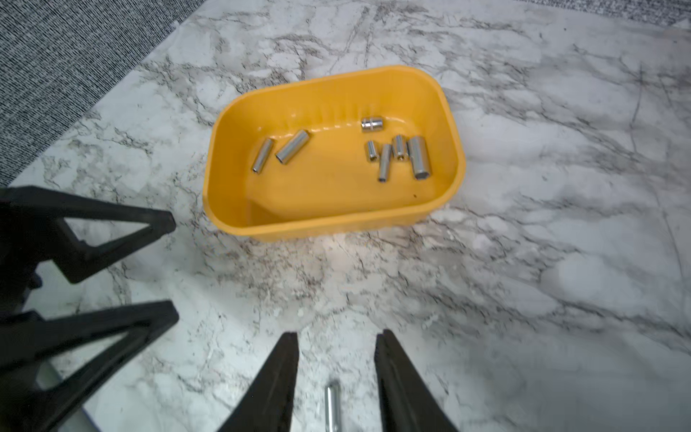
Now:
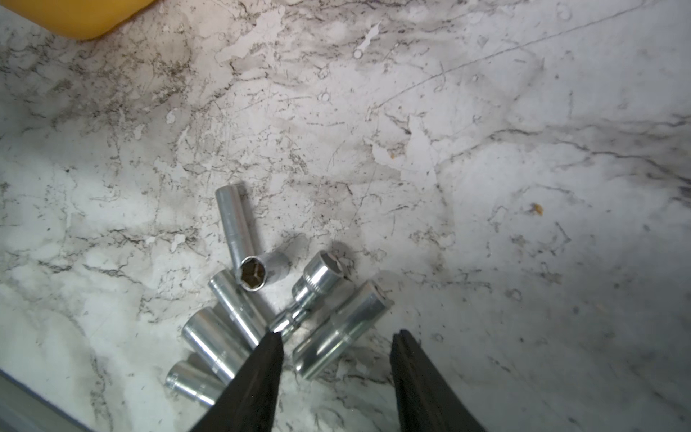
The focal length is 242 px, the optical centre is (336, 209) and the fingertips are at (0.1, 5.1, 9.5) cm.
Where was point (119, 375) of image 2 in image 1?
out of view
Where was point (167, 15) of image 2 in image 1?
[313, 244]
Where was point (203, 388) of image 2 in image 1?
out of view
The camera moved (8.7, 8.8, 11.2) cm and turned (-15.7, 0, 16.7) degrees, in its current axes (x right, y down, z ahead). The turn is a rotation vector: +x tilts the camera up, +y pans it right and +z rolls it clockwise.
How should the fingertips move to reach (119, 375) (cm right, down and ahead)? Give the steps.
In image 1: out of view, so can't triangulate
Estimated depth ~ 14.1 cm
Right of the camera ~ -12.7 cm
Down from the camera ~ 9.1 cm
From the fingertips = (right, down, depth) - fingertips = (-12.7, 9.1, 14.1) - (0.1, 5.1, 9.5) = (-12.8, 4.0, 4.6) cm
Would the fingertips close on that exact spot? no
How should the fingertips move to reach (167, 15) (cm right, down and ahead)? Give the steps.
In image 1: (313, 244)
Lens distortion: small, but non-square pixels can throw off triangulation
Estimated depth ~ 16.0 cm
Right of the camera ~ -11.2 cm
Down from the camera ~ -12.0 cm
From the fingertips = (right, down, depth) - fingertips = (-11.2, -12.0, 16.0) - (0.1, 5.1, 9.5) = (-11.3, -17.1, 6.5) cm
Would the fingertips close on that exact spot? no
